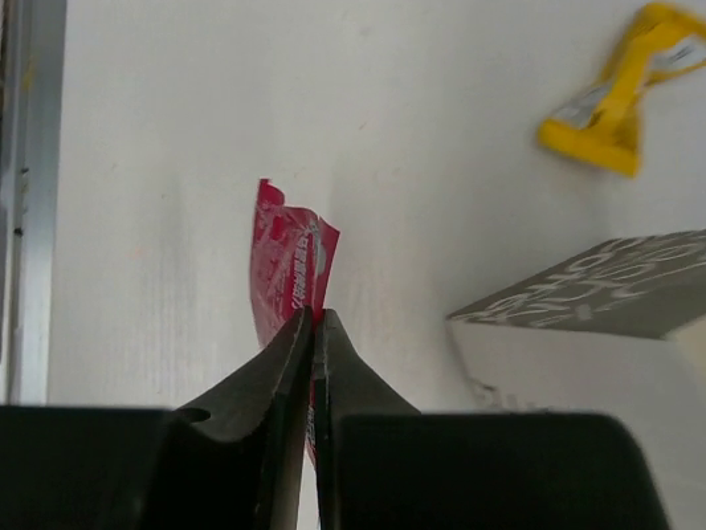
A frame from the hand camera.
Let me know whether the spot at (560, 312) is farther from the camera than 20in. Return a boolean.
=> False
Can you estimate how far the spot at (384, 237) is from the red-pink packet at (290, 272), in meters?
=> 0.185m.
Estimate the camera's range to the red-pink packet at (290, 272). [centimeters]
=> 16.5cm.
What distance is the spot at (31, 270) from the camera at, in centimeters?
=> 32.8cm.
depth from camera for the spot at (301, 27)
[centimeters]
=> 35.2cm.
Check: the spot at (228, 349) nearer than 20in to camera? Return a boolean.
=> True
